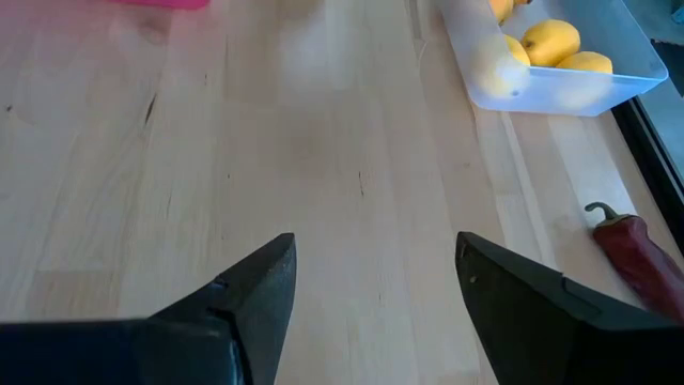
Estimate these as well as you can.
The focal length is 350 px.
(1) In which direction, left or right, would the pale yellow lemon-like fruit at pixel (516, 48) travel across the frame if it were brought toward the middle?
Options: right | left
Solution: left
(2) Someone sharing the camera's viewpoint is told to glance toward the pale yellow lemon-like fruit at pixel (516, 48). With 12 o'clock straight ahead, should they glance nearer 9 o'clock or 3 o'clock?
Options: 9 o'clock | 3 o'clock
Solution: 3 o'clock
